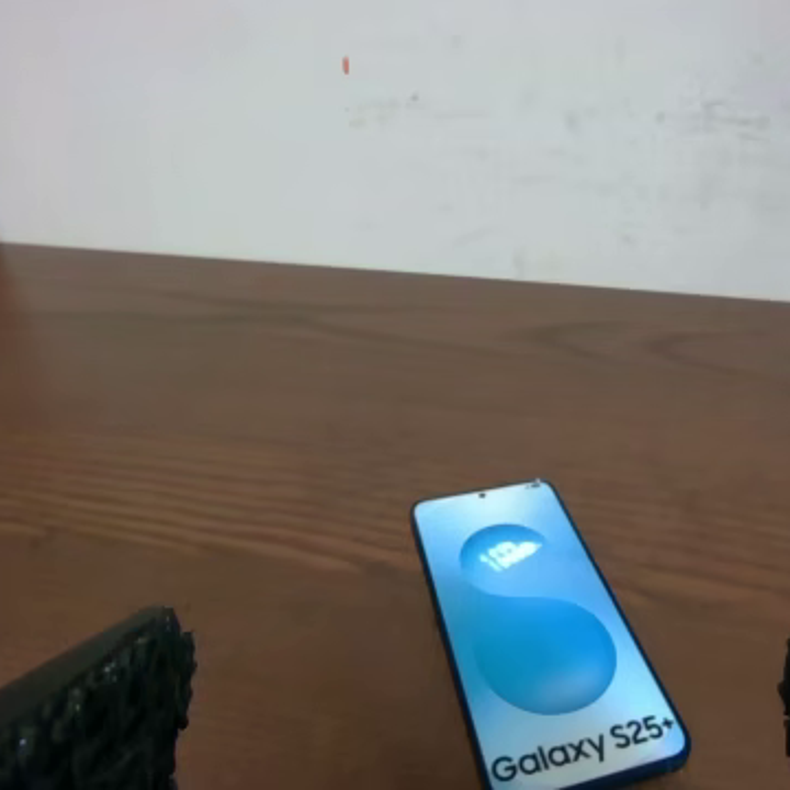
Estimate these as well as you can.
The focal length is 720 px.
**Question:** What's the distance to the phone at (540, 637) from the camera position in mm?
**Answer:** 288

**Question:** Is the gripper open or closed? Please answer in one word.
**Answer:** Open

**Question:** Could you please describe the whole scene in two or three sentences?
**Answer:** A smartphone with a light blue screen reading "Galaxy S25+" lies on a brown wood-grain surface. Behind it is a whitish wall with some scuffs and a small orange-red mark. Dark, textured gripper parts show at the lower left and right edges.

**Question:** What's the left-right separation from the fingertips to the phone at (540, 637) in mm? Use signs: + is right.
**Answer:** 19

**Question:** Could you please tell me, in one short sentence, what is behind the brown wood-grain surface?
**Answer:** A whitish, scuffed wall is behind the brown wood-grain surface.

